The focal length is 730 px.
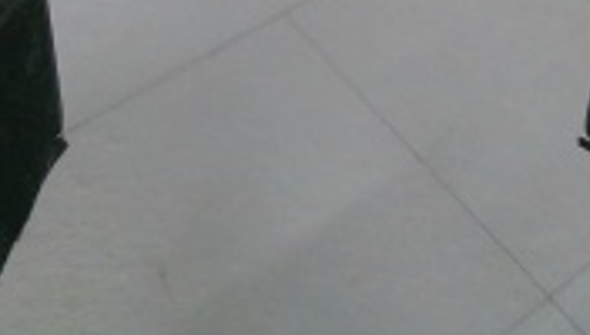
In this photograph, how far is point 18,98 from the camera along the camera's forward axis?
0.305 feet

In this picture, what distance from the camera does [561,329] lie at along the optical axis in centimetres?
14.8

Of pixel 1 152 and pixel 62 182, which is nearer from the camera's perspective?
pixel 1 152

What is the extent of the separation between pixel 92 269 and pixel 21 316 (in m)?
0.016

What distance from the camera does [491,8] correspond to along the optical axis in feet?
0.614

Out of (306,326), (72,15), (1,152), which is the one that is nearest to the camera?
(1,152)

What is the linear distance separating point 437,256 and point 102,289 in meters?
0.069

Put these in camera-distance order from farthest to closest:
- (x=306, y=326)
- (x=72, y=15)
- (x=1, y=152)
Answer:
(x=72, y=15) → (x=306, y=326) → (x=1, y=152)

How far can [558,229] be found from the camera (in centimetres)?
15.8

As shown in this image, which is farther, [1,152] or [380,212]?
[380,212]

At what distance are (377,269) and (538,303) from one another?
3.3 centimetres

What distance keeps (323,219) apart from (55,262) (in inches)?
2.25

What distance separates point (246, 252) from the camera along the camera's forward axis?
155 mm

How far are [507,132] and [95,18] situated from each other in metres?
0.107

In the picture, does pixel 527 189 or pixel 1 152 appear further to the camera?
pixel 527 189

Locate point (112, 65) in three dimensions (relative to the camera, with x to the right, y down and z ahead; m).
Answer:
(-0.045, -0.025, 0.178)

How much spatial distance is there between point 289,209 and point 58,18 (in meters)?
0.081

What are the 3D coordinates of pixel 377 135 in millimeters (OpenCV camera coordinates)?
(19, -8, 169)

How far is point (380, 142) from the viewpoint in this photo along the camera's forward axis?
0.168 meters

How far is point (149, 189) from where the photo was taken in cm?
16.2

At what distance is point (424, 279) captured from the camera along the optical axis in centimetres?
15.2

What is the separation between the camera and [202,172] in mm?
164

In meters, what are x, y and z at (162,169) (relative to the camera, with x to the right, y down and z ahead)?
(-0.030, 0.000, 0.164)
